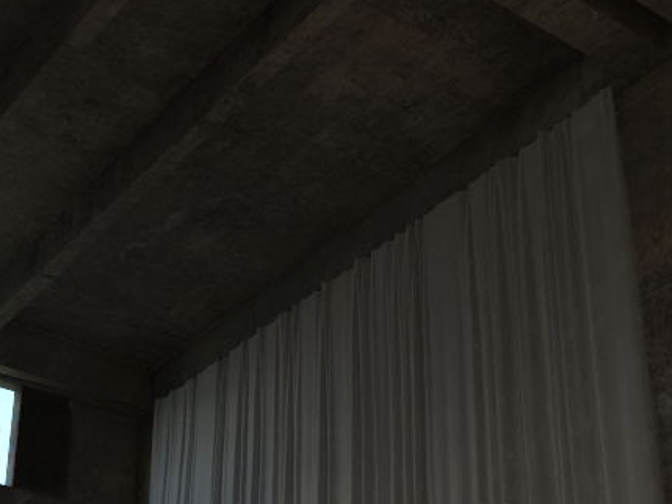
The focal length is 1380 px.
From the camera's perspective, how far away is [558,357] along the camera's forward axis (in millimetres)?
11275

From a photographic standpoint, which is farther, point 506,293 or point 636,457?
point 506,293

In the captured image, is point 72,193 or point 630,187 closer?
point 630,187

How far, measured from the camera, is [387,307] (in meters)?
13.6

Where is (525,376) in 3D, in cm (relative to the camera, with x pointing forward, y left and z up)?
(1151, -159, -103)

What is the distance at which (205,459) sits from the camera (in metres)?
15.7

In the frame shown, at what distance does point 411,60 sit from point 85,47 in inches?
114

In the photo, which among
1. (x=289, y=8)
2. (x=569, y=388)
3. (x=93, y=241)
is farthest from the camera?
(x=93, y=241)

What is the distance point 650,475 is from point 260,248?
6.44 metres

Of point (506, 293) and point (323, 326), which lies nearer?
point (506, 293)

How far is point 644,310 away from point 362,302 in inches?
147

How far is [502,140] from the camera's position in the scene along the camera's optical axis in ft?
43.5

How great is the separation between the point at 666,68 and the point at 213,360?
7.01 metres

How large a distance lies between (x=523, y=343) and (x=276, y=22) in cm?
337

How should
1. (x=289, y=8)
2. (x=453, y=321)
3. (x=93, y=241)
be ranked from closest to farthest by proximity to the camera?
(x=289, y=8), (x=453, y=321), (x=93, y=241)

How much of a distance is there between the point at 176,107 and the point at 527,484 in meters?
4.85

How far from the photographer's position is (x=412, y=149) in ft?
45.5

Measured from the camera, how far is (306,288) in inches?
604

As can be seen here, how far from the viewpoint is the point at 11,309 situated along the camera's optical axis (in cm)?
1549

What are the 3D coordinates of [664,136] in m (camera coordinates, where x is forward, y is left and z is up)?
(11.44, -2.66, 0.91)

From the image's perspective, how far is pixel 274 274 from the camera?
15881 mm

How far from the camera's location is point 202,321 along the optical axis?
16.8 meters

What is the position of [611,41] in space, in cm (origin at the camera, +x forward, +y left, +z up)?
(1171, -225, 168)
